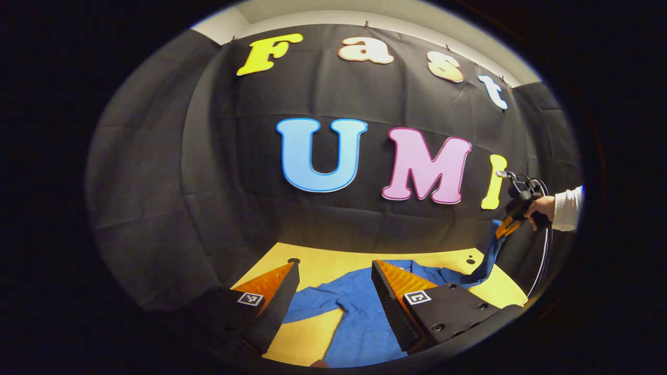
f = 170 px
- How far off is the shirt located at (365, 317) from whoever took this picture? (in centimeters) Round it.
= 36
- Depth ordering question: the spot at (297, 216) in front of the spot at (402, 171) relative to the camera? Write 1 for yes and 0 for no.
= 0
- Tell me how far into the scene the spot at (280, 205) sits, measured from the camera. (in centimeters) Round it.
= 70
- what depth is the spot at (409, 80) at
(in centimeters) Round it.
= 49
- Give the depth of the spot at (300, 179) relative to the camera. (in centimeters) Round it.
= 64
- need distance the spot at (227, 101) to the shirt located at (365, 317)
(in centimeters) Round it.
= 110
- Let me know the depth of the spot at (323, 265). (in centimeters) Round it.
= 64
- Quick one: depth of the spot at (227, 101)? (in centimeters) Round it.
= 55
